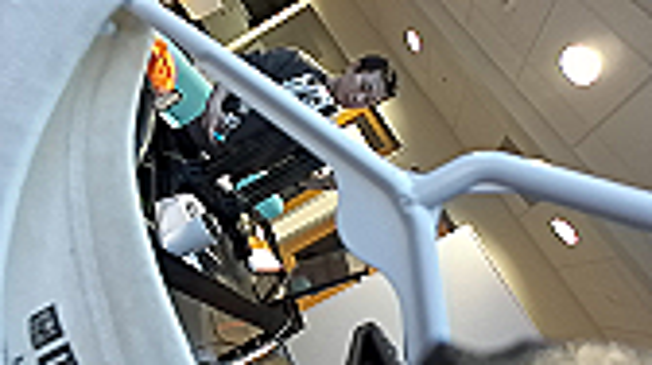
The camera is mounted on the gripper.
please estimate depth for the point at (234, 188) 57.8 in
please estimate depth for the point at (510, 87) 106.7 in
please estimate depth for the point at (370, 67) 56.7 in
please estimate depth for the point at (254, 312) 45.4 in
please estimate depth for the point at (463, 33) 115.5 in
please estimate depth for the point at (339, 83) 56.8 in
